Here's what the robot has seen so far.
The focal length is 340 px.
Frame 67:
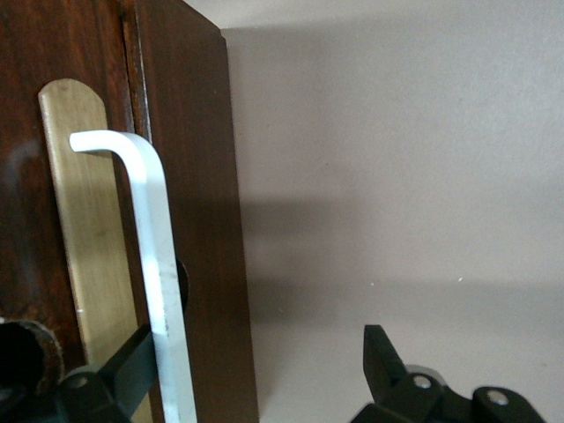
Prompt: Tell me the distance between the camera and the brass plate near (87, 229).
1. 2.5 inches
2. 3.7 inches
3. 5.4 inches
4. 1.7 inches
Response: 3

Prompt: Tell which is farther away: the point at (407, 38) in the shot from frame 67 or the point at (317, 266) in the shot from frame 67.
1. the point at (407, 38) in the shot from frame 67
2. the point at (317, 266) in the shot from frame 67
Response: 2

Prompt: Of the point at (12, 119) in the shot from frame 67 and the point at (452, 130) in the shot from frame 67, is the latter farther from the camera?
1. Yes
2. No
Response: 1

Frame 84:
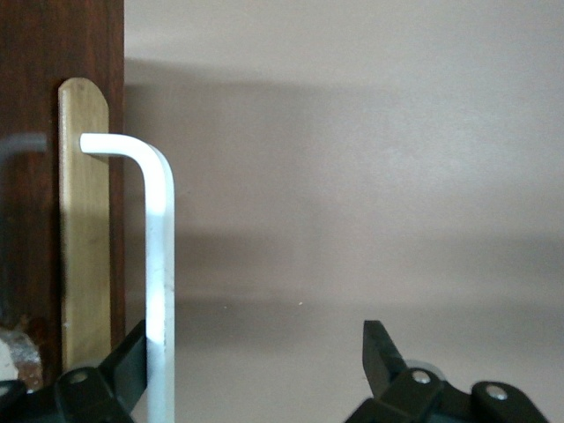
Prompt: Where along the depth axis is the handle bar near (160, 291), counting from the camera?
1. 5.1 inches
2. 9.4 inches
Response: 1

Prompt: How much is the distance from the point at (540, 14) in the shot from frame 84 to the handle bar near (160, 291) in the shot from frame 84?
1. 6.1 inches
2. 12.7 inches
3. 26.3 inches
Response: 2

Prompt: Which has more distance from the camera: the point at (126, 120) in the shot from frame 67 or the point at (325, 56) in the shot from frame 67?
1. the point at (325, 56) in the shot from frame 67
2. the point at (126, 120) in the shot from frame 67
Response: 1

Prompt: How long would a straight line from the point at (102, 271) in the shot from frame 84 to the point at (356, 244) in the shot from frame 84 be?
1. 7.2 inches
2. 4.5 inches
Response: 1

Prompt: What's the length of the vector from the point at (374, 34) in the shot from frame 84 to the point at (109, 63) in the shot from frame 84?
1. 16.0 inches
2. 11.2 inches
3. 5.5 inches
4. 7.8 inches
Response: 4

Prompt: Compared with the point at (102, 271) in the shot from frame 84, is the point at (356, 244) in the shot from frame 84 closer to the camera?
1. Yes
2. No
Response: 2

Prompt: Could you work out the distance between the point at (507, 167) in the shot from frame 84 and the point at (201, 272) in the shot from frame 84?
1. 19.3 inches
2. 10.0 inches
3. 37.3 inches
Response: 2

